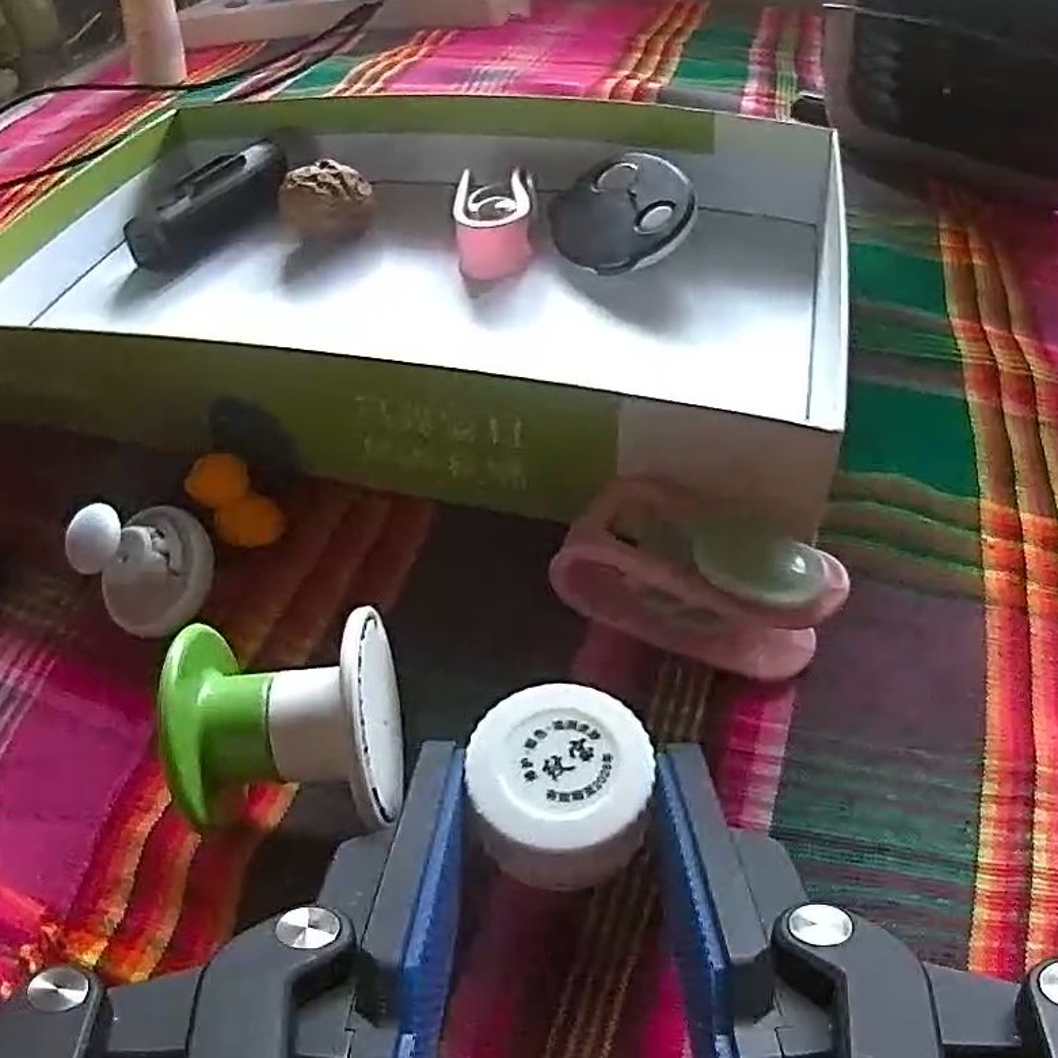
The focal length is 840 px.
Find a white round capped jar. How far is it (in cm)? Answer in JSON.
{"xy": [559, 790], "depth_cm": 11.2}
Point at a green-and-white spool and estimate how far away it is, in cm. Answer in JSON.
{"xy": [274, 722], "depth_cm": 11.2}
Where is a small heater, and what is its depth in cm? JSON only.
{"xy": [980, 30], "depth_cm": 21.9}
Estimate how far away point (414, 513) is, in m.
0.17
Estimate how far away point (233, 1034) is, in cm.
6.2
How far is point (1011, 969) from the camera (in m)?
0.10
